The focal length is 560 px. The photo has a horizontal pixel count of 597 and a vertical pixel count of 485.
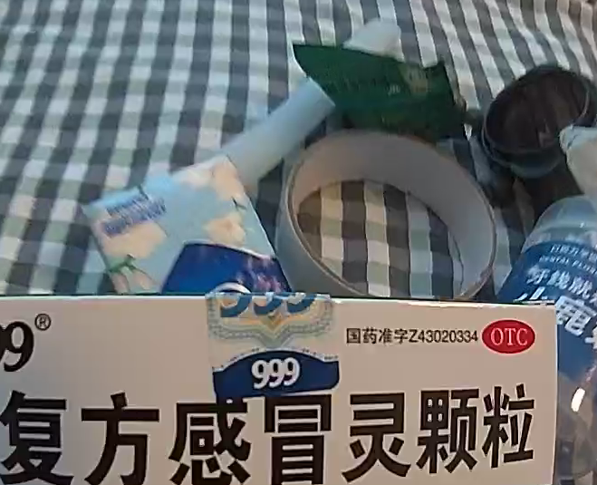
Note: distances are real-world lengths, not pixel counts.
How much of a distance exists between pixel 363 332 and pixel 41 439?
45 mm

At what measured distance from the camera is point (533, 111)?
239 mm

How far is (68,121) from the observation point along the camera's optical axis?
0.778 feet

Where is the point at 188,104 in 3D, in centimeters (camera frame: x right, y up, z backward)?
(-4.7, 6.3, -24.3)

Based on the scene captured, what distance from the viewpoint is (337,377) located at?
0.073m

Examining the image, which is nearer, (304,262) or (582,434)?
(582,434)

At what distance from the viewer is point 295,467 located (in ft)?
0.224

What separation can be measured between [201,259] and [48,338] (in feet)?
0.361

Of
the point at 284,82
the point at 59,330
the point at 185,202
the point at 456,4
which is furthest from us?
the point at 456,4

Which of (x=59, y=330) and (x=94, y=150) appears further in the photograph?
(x=94, y=150)

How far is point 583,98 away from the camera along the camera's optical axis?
22.2cm

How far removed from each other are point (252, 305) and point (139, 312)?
14 mm

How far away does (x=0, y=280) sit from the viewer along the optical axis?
191 millimetres

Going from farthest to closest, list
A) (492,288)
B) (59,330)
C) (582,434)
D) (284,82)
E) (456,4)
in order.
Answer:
(456,4), (284,82), (492,288), (582,434), (59,330)

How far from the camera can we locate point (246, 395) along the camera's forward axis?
69mm

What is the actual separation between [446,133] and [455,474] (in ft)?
0.595

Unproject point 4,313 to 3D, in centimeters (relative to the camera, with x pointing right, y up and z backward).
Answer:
(-3.7, -0.8, -6.4)

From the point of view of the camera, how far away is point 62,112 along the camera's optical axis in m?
0.240

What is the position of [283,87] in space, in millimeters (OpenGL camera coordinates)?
(-6, 73, -257)

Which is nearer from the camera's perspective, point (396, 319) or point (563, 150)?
point (396, 319)

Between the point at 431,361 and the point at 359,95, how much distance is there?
0.524 ft

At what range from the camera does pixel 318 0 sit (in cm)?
29.7

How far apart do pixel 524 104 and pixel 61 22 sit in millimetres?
241
